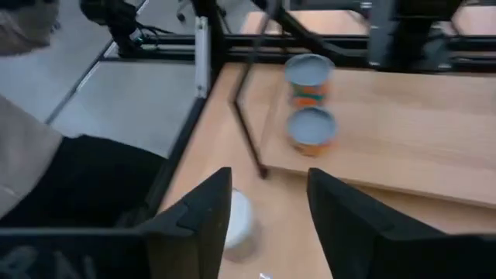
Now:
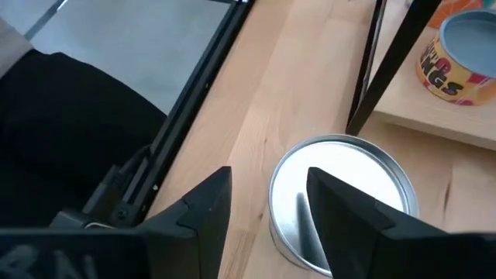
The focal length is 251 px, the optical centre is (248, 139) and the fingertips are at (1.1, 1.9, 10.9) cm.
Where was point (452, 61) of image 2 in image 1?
[291, 137]
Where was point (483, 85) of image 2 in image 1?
[312, 147]
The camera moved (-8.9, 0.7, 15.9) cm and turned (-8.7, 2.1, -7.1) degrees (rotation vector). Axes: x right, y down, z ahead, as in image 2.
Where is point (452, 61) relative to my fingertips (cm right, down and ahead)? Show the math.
Match in image 1: (291, 137)
Lens distortion: small
Corrected for the turn = (291, 137) rotated by (8.7, -2.1, 7.1) degrees = (284, 104)
Parallax in x = 284 - 452 = -168 px
Pixels from centre = 284 - 248 = 36 px
Depth = (focal length * move right - pixels from centre * move ahead) / parallax = (251 * (-8.9) - 36 * 15.9) / (-168) = (-2233.9 - 572.4) / (-168) = -2806.3 / (-168) = 16.7 cm
Right of the camera: about 13.8 cm
Down from the camera: about -5.3 cm
From the fingertips = (right, down, depth) - fingertips = (13.8, -5.3, 16.7) - (1.1, 1.9, 10.9) = (12.7, -7.2, 5.8) cm
Between the fingers? no
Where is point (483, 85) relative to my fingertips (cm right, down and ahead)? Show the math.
Match in image 1: (312, 147)
Lens distortion: small
Corrected for the turn = (312, 147) rotated by (8.7, -2.1, 7.1) degrees = (303, 116)
Parallax in x = 303 - 483 = -180 px
Pixels from centre = 303 - 248 = 55 px
Depth = (focal length * move right - pixels from centre * move ahead) / parallax = (251 * (-8.9) - 55 * 15.9) / (-180) = (-2233.9 - 874.5) / (-180) = -3108.4 / (-180) = 17.3 cm
Right of the camera: about 16.4 cm
Down from the camera: about -3.8 cm
From the fingertips = (right, down, depth) - fingertips = (16.4, -3.8, 17.3) - (1.1, 1.9, 10.9) = (15.3, -5.7, 6.4) cm
Between the fingers? no
